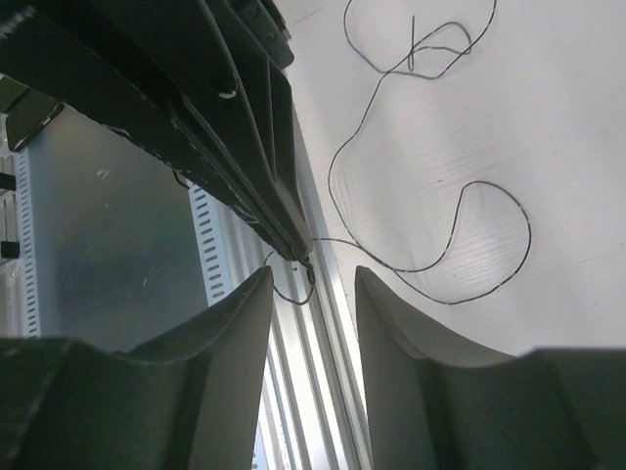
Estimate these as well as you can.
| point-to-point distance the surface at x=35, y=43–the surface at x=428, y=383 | 0.113 m |
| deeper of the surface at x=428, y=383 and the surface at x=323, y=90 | the surface at x=323, y=90 |
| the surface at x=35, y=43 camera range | 0.089 m |
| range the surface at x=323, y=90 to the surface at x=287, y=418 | 0.350 m |
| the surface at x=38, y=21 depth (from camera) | 0.087 m |
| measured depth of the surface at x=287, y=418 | 0.388 m |
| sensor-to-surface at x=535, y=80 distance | 0.326 m |
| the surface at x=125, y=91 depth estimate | 0.105 m |
